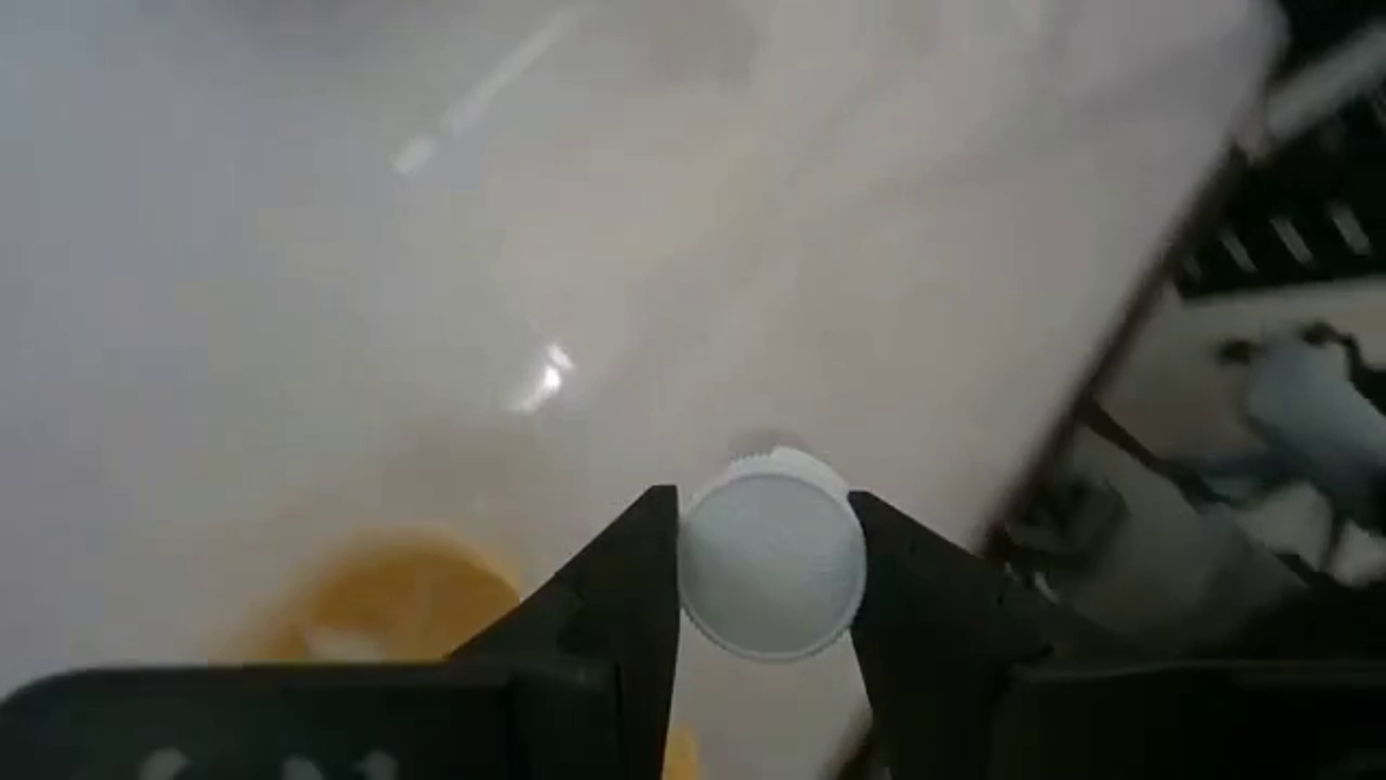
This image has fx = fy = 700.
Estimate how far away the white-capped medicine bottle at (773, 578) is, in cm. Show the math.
Real size ~ 2.8 cm
Edge pixels: (773, 449), (773, 661)
Size in the image = 661 - 449 = 212 px
Distance from the camera = focal length * real size / size in the image = 700 * 2.8 / 212 = 9.2 cm
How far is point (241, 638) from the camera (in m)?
0.249
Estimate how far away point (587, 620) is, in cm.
6.5
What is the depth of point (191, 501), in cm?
24.3
